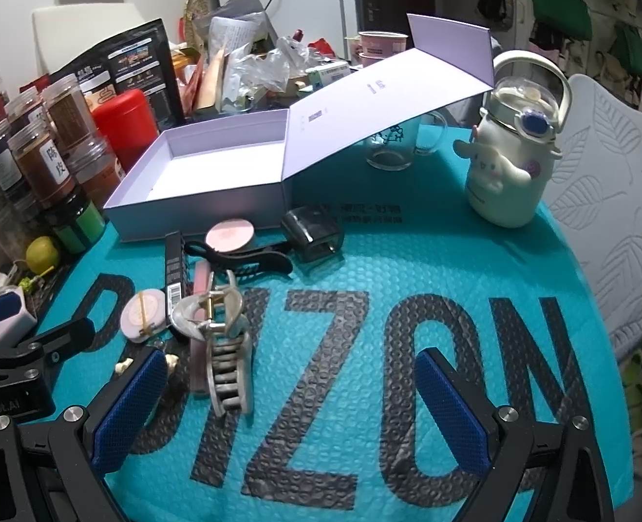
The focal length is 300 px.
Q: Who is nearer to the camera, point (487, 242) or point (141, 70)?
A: point (487, 242)
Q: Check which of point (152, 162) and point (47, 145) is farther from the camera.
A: point (152, 162)
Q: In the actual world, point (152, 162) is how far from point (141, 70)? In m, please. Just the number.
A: 0.203
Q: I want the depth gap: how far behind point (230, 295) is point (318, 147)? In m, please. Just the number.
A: 0.084
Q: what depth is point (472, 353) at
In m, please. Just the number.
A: 0.210
